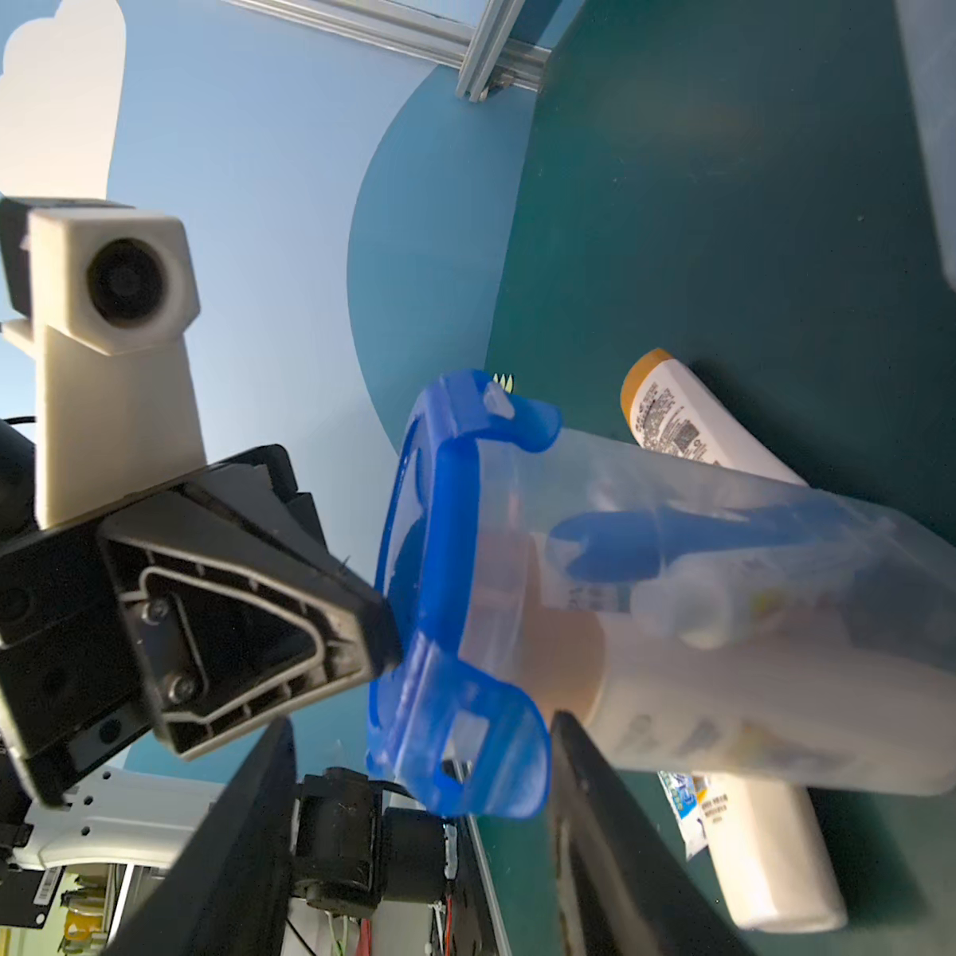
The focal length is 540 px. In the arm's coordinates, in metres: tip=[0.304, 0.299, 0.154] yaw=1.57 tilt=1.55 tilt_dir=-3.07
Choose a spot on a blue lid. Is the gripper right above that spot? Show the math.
Blue lid: at (436, 691)
Where the gripper would land: (499, 768)
Error right in the image ≈ 0.006 m, after correcting for the viewing angle (in raw pixels, the point is left of the landing spot)
Error up in the image ≈ 0.008 m
Image right, in the arm's axes = (cos(yaw), sin(yaw)) = (cos(1.57), sin(1.57)) = (0.001, 1.000)
Image up, in the arm's axes = (-sin(yaw), cos(yaw)) = (-1.000, 0.001)
Move = error right * image right + error up * image up = 0.006 * (0.001, 1.000) + 0.008 * (-1.000, 0.001) = (-0.008, 0.006) m
Goal = tip + move = (0.304, 0.299) + (-0.008, 0.006) = (0.296, 0.305) m
Length of the move = sqrt((-0.008)^2 + 0.006^2) = 0.010 m
Lined up (within 0.02 m)? 0.010 < 0.02, so yes
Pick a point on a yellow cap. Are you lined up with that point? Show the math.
Yellow cap: at (654, 356)
Where the gripper would land: (499, 768)
Error right in the image ≈ 0.024 m
Error up in the image ≈ 0.193 m
Image right, in the arm's axes = (cos(yaw), sin(yaw)) = (cos(1.57), sin(1.57)) = (0.001, 1.000)
Image up, in the arm's axes = (-sin(yaw), cos(yaw)) = (-1.000, 0.001)
Move = error right * image right + error up * image up = 0.024 * (0.001, 1.000) + 0.193 * (-1.000, 0.001) = (-0.193, 0.024) m
Goal = tip + move = (0.304, 0.299) + (-0.193, 0.024) = (0.111, 0.323) m
Length of the move = sqrt((-0.193)^2 + 0.024^2) = 0.194 m
Lined up (within 0.02 m)? 0.194 >= 0.02, so no
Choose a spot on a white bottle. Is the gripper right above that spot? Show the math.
White bottle: at (776, 878)
Where the gripper would land: (499, 768)
Error right in the image ≈ -0.054 m, after correcting for the viewing angle (in raw pixels, the point is right of the landing spot)
Error up in the image ≈ 0.017 m, after correcting for the viewing angle (in raw pixels, the point is below the landing spot)
Image right, in the arm's axes = (cos(yaw), sin(yaw)) = (cos(1.57), sin(1.57)) = (0.001, 1.000)
Image up, in the arm's axes = (-sin(yaw), cos(yaw)) = (-1.000, 0.001)
Move = error right * image right + error up * image up = -0.054 * (0.001, 1.000) + 0.017 * (-1.000, 0.001) = (-0.017, -0.054) m
Goal = tip + move = (0.304, 0.299) + (-0.017, -0.054) = (0.287, 0.245) m
Length of the move = sqrt((-0.017)^2 + (-0.054)^2) = 0.057 m
Lined up (within 0.02 m)? 0.057 >= 0.02, so no
